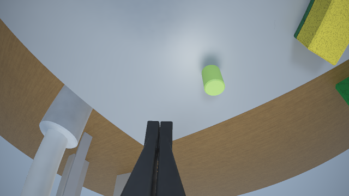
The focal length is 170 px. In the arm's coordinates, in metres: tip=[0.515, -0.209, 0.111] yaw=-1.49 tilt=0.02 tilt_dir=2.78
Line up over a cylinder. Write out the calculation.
Cylinder: pixel (212, 80)
Spot straight below the gripper: (166, 65)
Error right in the image ≈ 0.048 m
Error up in the image ≈ 0.003 m
Image right, in the arm's axes = (cos(yaw), sin(yaw)) = (cos(-1.49), sin(-1.49)) = (0.081, -0.997)
Image up, in the arm's axes = (-sin(yaw), cos(yaw)) = (0.997, 0.081)
Move = error right * image right + error up * image up = 0.048 * (0.081, -0.997) + 0.003 * (0.997, 0.081) = (0.007, -0.048) m
Goal = tip + move = (0.515, -0.209) + (0.007, -0.048) = (0.522, -0.257) m
Distance to move = sqrt(0.007^2 + (-0.048)^2) = 0.049 m
Lined up before the move (within 0.02 m)? 0.049 >= 0.02, so no
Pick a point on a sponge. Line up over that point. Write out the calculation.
Sponge: pixel (325, 29)
Spot straight below the gripper: (166, 65)
Error right in the image ≈ 0.161 m
Error up in the image ≈ 0.080 m
Image right, in the arm's axes = (cos(yaw), sin(yaw)) = (cos(-1.49), sin(-1.49)) = (0.081, -0.997)
Image up, in the arm's axes = (-sin(yaw), cos(yaw)) = (0.997, 0.081)
Move = error right * image right + error up * image up = 0.161 * (0.081, -0.997) + 0.080 * (0.997, 0.081) = (0.093, -0.154) m
Goal = tip + move = (0.515, -0.209) + (0.093, -0.154) = (0.608, -0.363) m
Distance to move = sqrt(0.093^2 + (-0.154)^2) = 0.180 m
Lined up before the move (within 0.02 m)? 0.180 >= 0.02, so no
